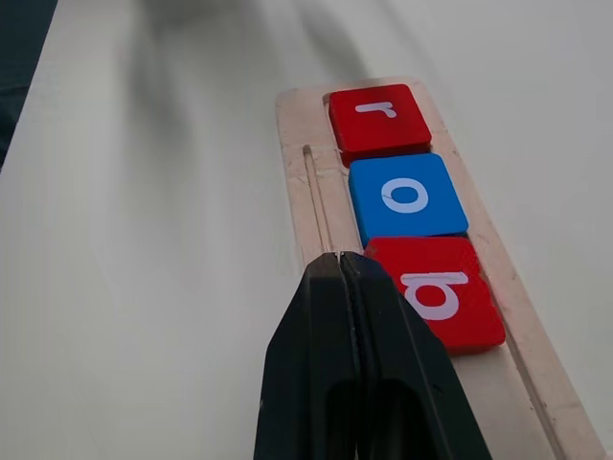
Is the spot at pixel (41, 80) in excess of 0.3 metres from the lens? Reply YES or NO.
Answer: NO
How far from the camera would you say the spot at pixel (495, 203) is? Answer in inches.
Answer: 4.9 inches
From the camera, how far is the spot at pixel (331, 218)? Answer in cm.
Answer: 11.7 centimetres
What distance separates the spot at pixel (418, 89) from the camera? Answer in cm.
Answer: 14.9 centimetres
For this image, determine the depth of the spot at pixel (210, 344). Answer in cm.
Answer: 10.2 centimetres
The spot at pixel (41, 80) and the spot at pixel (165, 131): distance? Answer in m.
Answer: 0.074 metres
